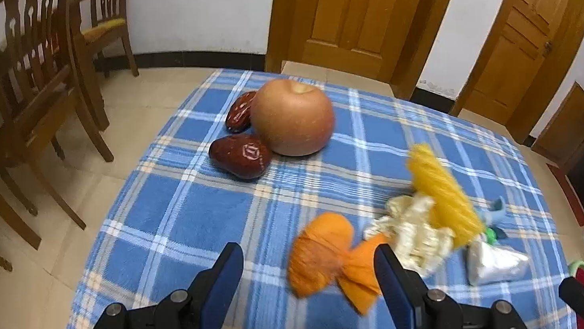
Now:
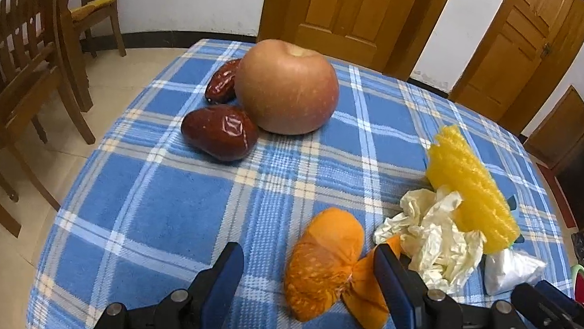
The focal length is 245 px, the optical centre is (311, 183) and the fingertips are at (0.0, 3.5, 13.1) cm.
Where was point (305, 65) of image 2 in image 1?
[305, 100]
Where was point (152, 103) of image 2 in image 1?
[180, 130]
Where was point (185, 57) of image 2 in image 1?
[203, 88]
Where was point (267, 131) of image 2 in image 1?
[279, 154]
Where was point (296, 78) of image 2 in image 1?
[298, 112]
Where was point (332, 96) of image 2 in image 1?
[329, 123]
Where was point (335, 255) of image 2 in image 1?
[326, 246]
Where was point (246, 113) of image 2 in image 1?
[261, 141]
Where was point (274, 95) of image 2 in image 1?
[282, 127]
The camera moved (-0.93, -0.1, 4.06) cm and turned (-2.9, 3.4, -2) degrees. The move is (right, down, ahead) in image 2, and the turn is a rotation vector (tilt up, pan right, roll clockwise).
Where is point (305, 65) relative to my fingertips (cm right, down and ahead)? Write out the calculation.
In image 1: (305, 100)
Lens distortion: too large to triangulate
Depth ≈ 14.1 cm
Right of the camera ≈ -0.4 cm
Down from the camera ≈ -7.4 cm
Offset = (right, down, depth) − fingertips = (-0.4, -7.4, 14.1) − (0.0, 3.5, 13.1) = (-0.4, -10.9, 1.0) cm
Between the fingers? no
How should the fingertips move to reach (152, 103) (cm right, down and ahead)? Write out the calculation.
In image 1: (180, 130)
Lens distortion: too large to triangulate
Depth ≈ 16.9 cm
Right of the camera ≈ -13.6 cm
Down from the camera ≈ -6.9 cm
Offset = (right, down, depth) − fingertips = (-13.6, -6.9, 16.9) − (0.0, 3.5, 13.1) = (-13.6, -10.4, 3.8) cm
Between the fingers? no
